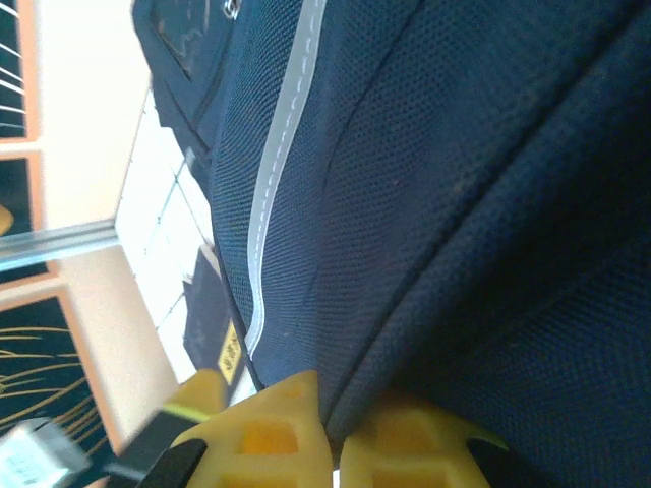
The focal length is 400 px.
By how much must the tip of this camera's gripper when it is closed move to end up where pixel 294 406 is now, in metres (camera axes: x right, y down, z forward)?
(-0.008, -0.005, -0.019)

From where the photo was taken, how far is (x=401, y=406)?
7.3cm

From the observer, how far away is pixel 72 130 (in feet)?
1.662

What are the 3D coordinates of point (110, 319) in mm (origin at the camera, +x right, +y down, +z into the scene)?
(-384, 128, 713)

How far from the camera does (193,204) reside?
44.6 centimetres

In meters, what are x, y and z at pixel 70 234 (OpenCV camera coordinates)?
(-0.458, -0.025, 0.717)

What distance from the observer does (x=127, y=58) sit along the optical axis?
0.443m

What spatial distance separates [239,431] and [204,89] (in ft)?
0.769

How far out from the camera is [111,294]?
732mm

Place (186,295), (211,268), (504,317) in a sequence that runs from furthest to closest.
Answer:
(186,295) > (211,268) > (504,317)

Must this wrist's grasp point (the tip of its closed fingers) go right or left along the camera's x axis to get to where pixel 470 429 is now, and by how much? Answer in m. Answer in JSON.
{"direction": "right", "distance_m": 0.022}

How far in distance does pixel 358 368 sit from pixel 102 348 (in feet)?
2.465

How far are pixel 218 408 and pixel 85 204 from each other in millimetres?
586

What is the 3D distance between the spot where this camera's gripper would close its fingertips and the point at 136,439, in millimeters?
161

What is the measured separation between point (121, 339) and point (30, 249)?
0.705ft

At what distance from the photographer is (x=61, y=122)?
488 millimetres

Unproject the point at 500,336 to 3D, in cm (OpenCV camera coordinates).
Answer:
(2.7, 1.3, 6.1)

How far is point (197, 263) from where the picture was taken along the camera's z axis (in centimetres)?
46.5

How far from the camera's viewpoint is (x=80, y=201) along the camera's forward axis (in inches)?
25.94

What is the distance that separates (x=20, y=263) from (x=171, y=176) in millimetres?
403

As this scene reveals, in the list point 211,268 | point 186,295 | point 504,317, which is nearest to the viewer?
point 504,317

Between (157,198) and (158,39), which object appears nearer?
(158,39)

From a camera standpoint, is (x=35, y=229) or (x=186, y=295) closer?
(x=186, y=295)

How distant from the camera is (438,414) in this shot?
70 millimetres

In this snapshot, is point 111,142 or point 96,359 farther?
point 96,359

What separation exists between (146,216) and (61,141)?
13.9cm

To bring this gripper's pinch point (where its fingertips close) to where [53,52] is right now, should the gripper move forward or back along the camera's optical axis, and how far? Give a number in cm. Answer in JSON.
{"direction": "forward", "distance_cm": 30.9}
